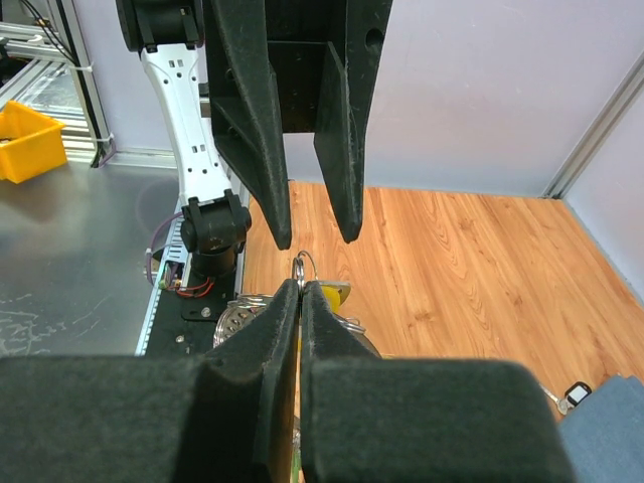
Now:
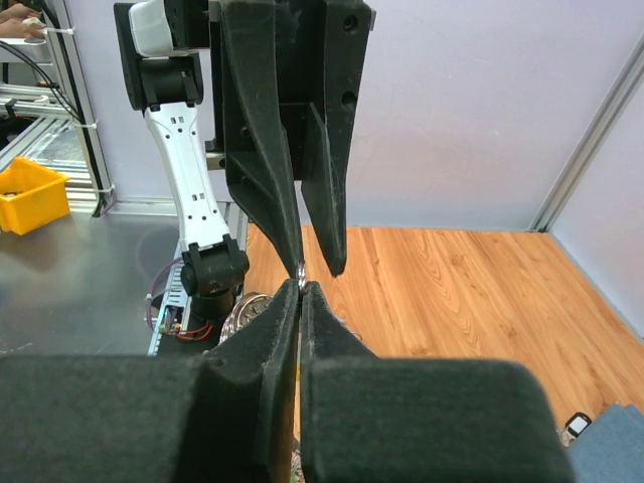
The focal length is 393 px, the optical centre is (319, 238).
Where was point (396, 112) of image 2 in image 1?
[412, 64]
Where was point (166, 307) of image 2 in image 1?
[166, 262]
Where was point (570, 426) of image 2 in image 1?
[569, 394]
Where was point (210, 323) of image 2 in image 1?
[211, 280]
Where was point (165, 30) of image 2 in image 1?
out of view
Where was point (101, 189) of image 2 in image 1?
[99, 138]
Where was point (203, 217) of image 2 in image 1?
[204, 171]
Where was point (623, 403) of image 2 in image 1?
[625, 374]
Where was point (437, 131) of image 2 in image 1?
[454, 86]
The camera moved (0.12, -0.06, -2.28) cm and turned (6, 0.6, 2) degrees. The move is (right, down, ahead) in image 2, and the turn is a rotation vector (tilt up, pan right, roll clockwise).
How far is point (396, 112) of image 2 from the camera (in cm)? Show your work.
In image 1: (412, 64)
Lens distortion: small
Corrected for the turn = (412, 64) rotated by (-6, -0.6, -2) degrees = (399, 109)
Parallax in x = 399 − 396 = 3 px, too small to triangulate
Depth by eye ≈ 77.4 cm
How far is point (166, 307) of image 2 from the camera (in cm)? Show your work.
In image 1: (166, 262)
Lens distortion: small
Corrected for the turn = (166, 262) rotated by (-6, -0.6, -2) degrees = (161, 309)
Parallax in x = 161 − 166 = -5 px, too small to triangulate
Depth by eye ≈ 63.2 cm
